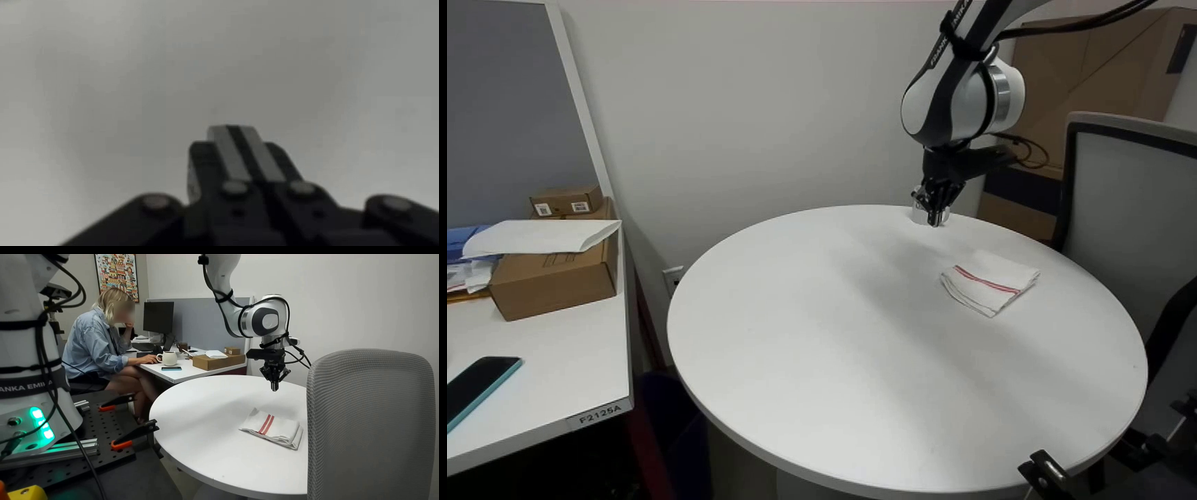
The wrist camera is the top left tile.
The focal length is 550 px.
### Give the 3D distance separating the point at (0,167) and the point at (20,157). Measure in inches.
0.6

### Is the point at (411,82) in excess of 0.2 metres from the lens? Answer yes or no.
yes

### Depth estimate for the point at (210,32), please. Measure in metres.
0.264

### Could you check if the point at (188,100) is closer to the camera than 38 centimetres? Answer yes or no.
yes

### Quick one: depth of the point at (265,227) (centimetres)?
11.8

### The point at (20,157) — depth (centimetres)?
30.5

